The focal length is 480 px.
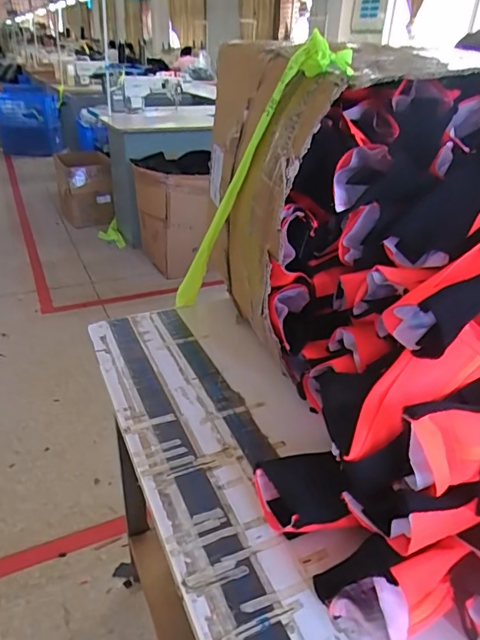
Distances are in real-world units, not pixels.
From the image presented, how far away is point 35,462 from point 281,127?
1.38m

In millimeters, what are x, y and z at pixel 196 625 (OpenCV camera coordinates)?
(-40, 279, 435)

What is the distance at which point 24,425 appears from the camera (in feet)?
5.47

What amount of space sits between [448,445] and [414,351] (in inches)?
4.58

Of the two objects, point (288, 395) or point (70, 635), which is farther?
point (70, 635)

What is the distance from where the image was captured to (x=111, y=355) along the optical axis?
790mm

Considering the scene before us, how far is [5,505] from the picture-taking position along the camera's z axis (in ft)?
4.49

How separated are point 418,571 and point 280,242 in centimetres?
37.1

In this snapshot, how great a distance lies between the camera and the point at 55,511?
1.36 metres

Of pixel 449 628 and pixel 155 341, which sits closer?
pixel 449 628

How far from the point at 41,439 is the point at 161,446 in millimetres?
1190

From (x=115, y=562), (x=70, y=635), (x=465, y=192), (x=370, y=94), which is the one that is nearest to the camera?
(x=465, y=192)

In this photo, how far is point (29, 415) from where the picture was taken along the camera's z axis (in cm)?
171.5

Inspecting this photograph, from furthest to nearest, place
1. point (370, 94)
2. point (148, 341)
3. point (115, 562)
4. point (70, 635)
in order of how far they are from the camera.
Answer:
point (115, 562) → point (70, 635) → point (148, 341) → point (370, 94)

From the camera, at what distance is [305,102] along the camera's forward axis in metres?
0.56

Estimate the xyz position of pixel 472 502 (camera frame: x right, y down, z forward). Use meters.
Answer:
(0.210, 0.165, 0.430)

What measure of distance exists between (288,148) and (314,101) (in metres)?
0.06

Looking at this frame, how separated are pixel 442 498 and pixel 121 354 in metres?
0.54

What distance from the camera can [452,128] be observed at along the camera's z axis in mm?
762

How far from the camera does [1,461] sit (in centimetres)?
152.3

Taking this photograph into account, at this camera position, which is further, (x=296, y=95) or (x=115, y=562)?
(x=115, y=562)

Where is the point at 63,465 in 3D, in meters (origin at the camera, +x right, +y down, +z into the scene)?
(-0.572, 0.470, 1.540)

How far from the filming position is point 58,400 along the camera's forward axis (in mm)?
1797
